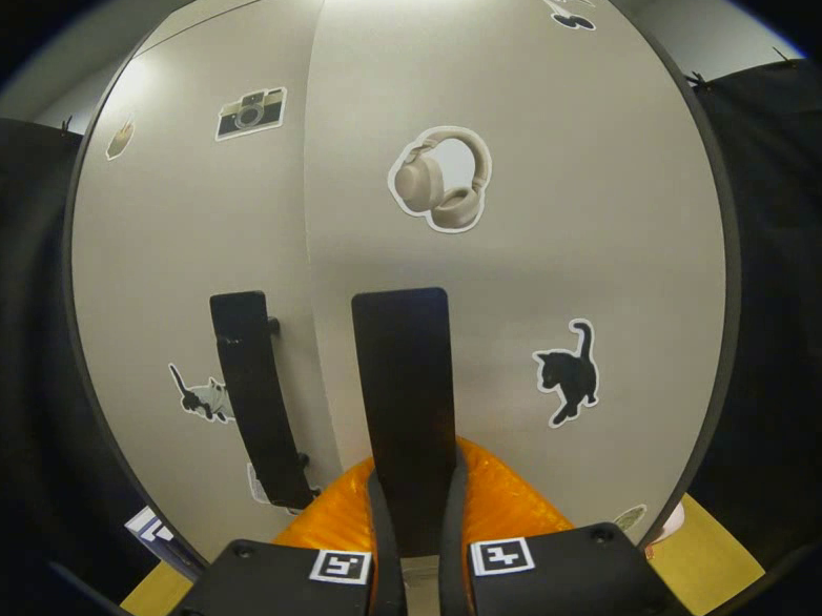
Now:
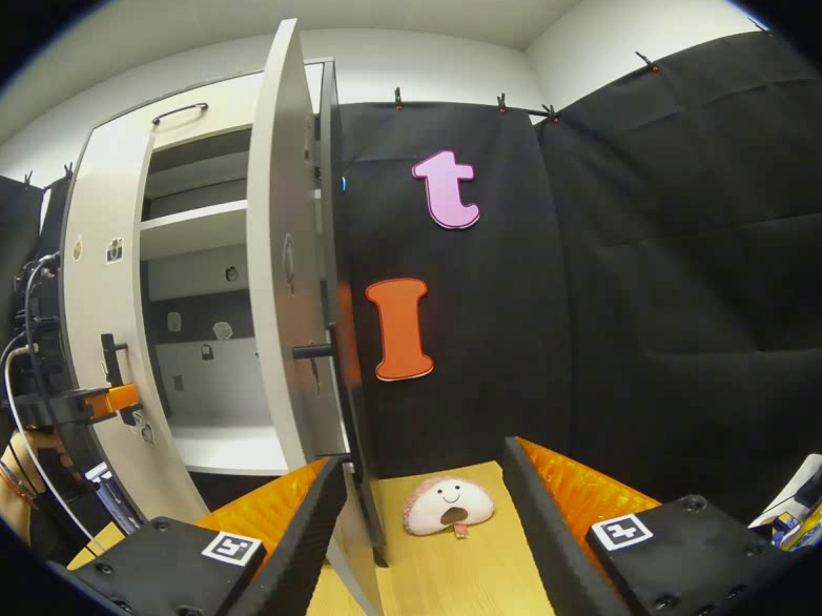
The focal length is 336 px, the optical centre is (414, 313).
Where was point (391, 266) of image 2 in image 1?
hidden
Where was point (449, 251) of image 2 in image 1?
hidden
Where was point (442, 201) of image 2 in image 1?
hidden
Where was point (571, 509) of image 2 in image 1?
on the gripper
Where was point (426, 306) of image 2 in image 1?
hidden
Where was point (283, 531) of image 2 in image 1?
on the gripper
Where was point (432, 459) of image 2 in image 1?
hidden
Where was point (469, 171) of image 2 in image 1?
hidden
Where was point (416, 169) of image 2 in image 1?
hidden
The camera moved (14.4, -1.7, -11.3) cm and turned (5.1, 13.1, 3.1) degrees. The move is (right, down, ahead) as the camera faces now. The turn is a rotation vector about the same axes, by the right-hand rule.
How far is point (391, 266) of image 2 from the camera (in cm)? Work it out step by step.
In image 1: hidden, so can't triangulate
Estimated depth ≈ 52.6 cm
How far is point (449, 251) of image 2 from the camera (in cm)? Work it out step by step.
In image 1: hidden, so can't triangulate
Estimated depth ≈ 54.5 cm
